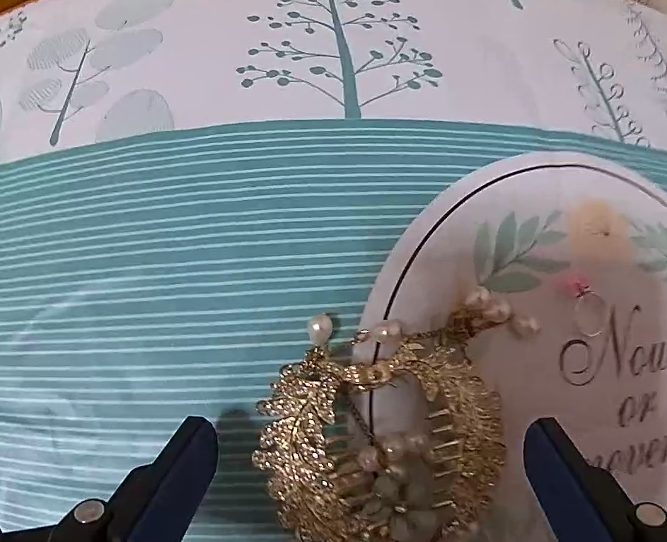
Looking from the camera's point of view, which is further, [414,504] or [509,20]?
[509,20]

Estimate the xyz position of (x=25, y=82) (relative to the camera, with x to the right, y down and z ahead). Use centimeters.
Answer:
(-15.8, -9.9, 16.6)

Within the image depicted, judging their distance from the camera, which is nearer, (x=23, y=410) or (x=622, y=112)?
(x=23, y=410)

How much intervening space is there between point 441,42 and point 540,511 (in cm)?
19.7

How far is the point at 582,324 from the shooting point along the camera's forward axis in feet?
0.451

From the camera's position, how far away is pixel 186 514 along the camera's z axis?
0.288 ft

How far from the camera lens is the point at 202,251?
140mm

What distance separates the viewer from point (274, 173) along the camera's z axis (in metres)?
0.150

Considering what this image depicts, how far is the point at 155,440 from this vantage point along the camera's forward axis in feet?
0.394

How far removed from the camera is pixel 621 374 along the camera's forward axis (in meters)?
0.132

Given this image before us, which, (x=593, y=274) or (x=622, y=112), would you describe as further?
(x=622, y=112)

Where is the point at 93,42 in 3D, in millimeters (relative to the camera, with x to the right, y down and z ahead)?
(-123, -118, 174)

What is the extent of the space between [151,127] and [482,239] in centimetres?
13.3

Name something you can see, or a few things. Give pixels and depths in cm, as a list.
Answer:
- gold hair comb (382, 449): 11.9 cm
- teal-striped tablecloth (85, 265): 13.7 cm

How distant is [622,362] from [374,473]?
3.97 inches

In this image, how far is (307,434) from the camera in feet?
0.342

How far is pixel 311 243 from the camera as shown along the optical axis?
0.143m

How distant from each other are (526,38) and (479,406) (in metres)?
0.181
